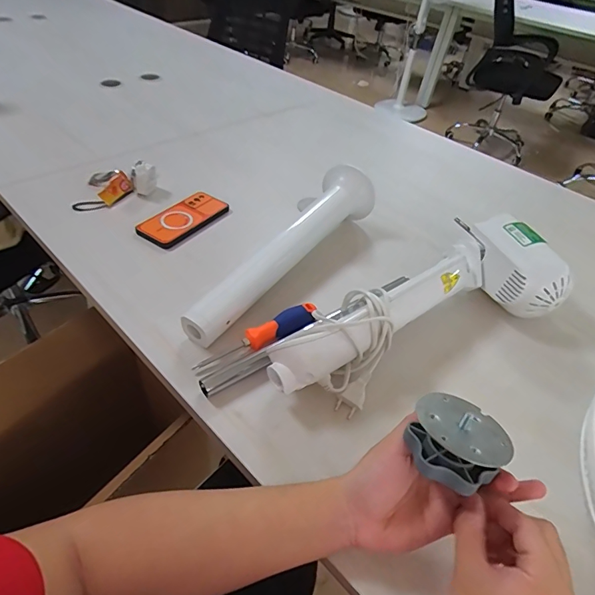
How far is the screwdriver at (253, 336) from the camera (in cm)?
54.4
